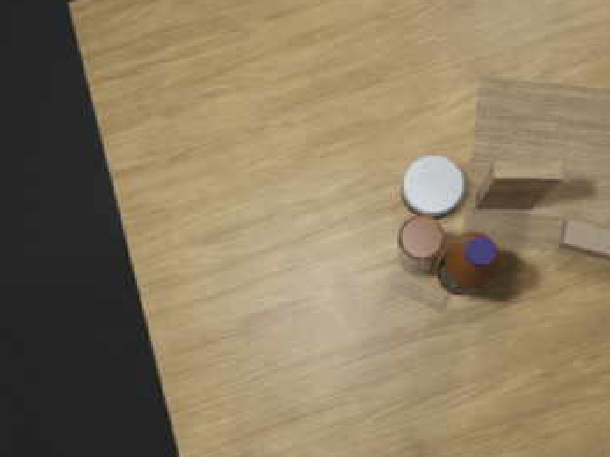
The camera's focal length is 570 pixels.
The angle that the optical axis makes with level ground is 75 deg.
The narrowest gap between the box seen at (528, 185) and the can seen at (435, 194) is 18 millimetres.
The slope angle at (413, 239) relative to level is 1 deg.
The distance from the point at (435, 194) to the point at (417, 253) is 141 millimetres.
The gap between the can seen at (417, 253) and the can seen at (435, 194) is 25 millimetres.
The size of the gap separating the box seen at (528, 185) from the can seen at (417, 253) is 78 millimetres.
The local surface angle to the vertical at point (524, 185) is 1 deg.
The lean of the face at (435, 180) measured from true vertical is 90 deg.
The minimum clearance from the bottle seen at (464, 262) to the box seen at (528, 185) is 60 millimetres.
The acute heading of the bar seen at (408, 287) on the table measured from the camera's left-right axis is 27 deg.
